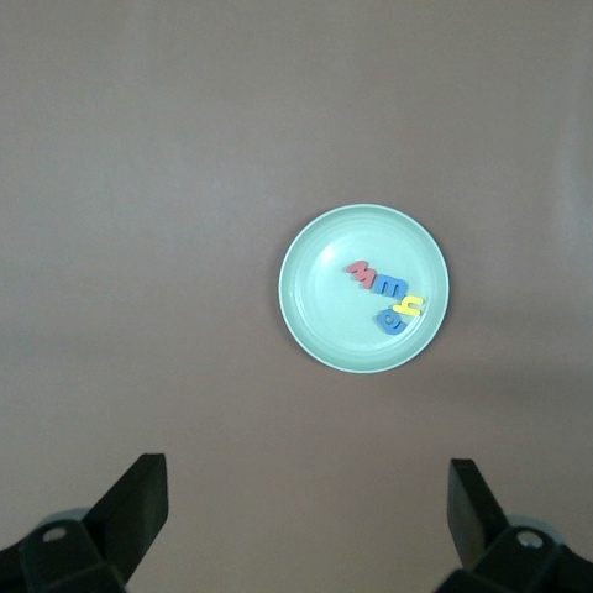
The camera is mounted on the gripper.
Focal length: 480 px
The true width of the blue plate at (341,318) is 20 centimetres.
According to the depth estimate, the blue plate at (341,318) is 59 centimetres from the camera.
